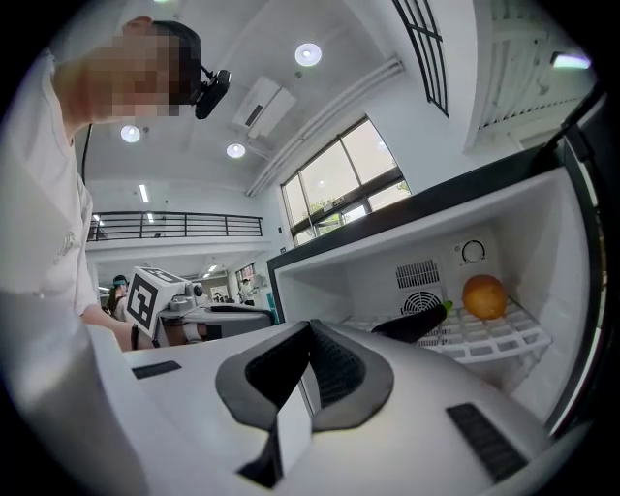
pixel of the eggplant	[414, 325]
pixel [201, 170] z distance from camera	3.68 meters
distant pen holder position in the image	not in view
